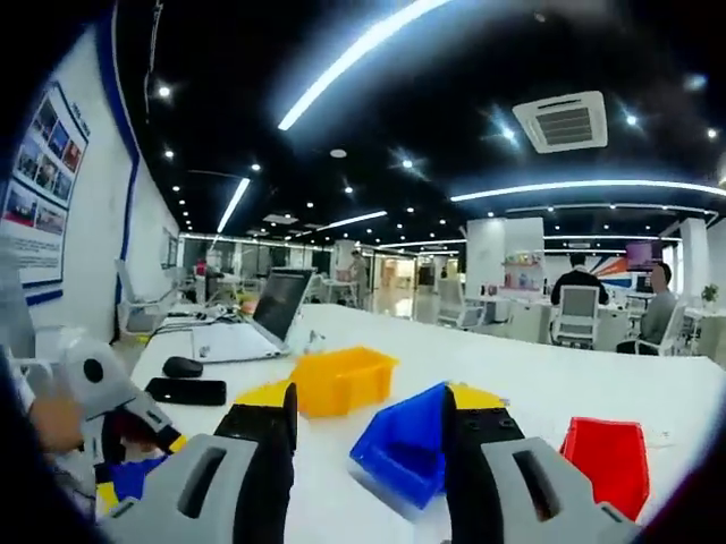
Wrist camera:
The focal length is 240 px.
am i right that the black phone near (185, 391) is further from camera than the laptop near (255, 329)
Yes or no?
no

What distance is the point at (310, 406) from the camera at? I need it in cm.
Roughly 34.3 centimeters.

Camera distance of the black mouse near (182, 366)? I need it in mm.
355 millimeters, roughly.

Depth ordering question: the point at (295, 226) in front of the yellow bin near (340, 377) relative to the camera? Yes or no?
no

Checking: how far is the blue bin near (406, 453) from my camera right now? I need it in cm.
Looks like 23.3 centimeters.

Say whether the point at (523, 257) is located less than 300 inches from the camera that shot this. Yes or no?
yes

